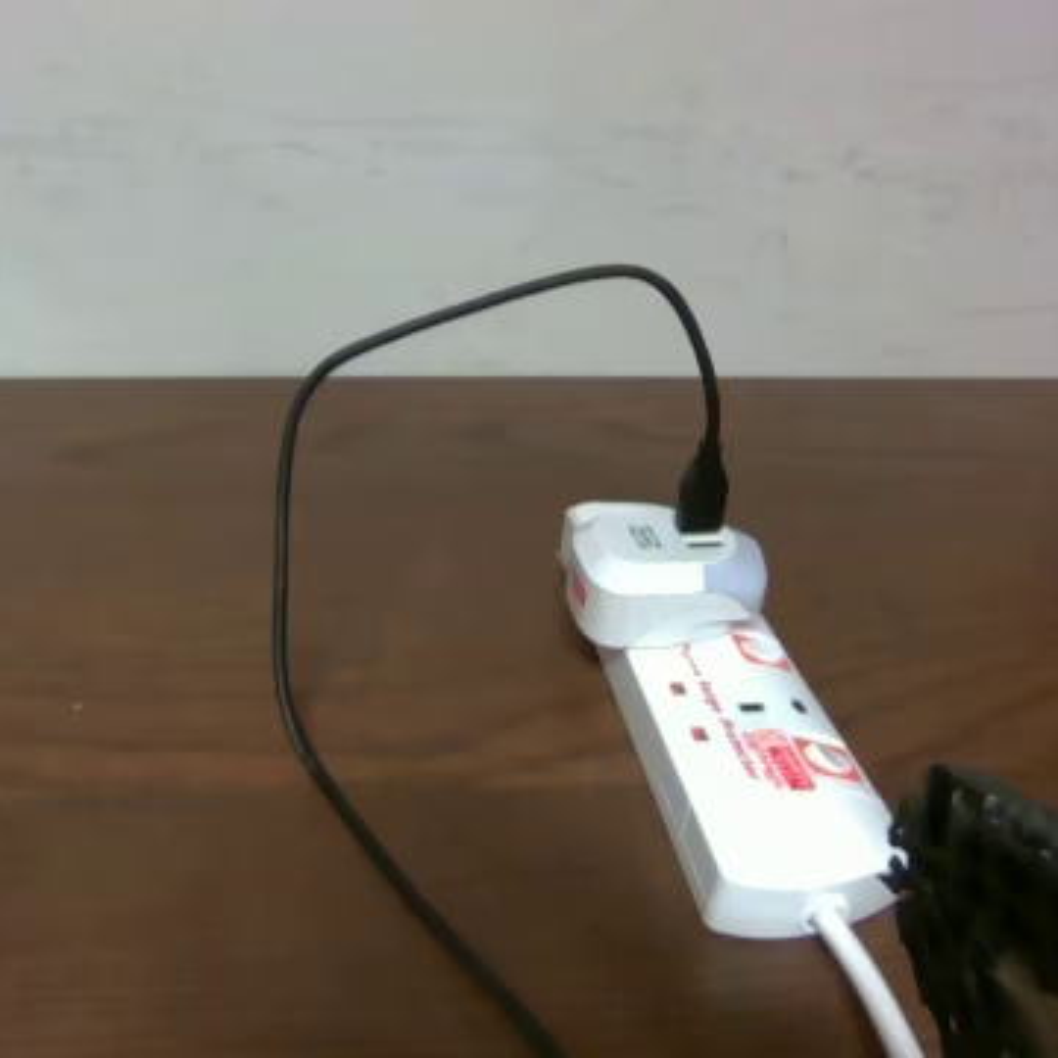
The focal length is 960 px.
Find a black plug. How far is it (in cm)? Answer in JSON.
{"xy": [700, 483], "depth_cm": 34.4}
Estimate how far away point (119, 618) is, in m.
0.39
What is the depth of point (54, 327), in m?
0.58
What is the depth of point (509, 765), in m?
0.33
